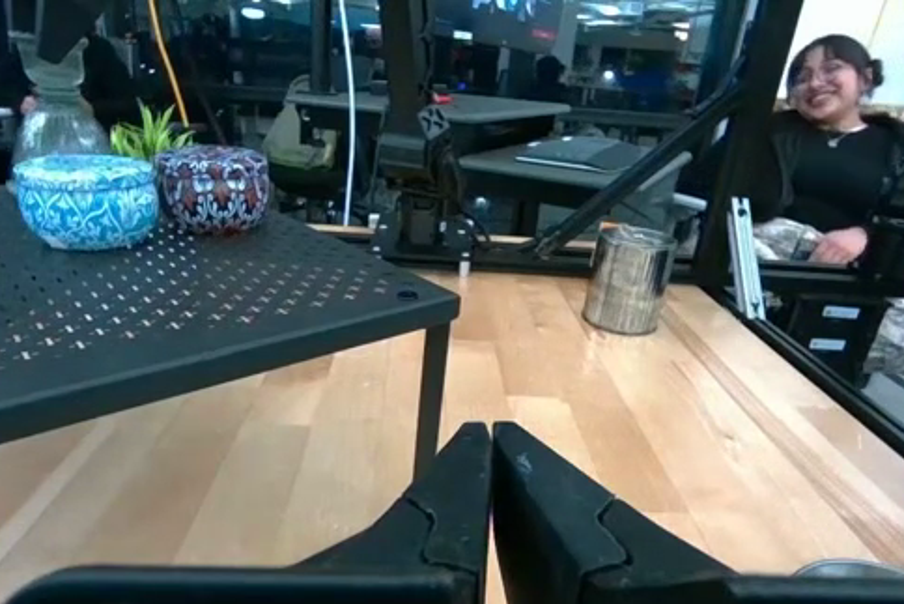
The distance from the gripper fingertips to the blue patterned cup near 84,193 is what? Tell me briefly.
Around 25.6 cm, I'd say.
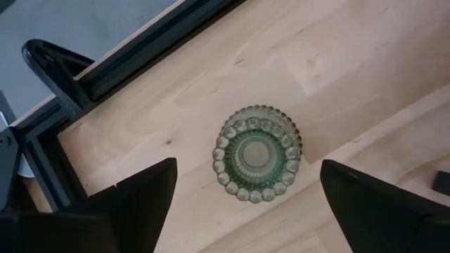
The distance from the gripper fingertips to the black frame rail near 55,63 is what? Tell me briefly.
Around 19.6 cm, I'd say.
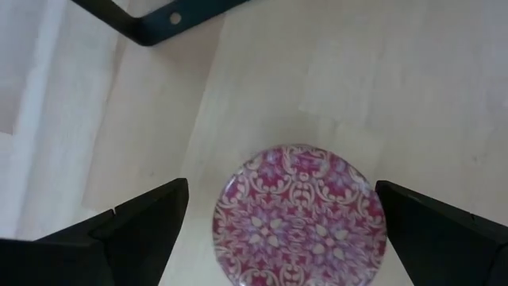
The distance from the gripper fingertips to the pink patterned holder near 300,226 is what? Tell me briefly.
Around 2.3 cm, I'd say.
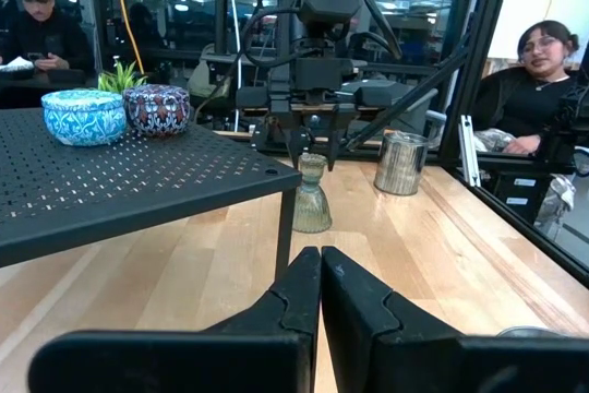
The distance from the gripper fingertips to the blue patterned cup near 83,112 is what? Tell me briefly.
Around 25.6 cm, I'd say.
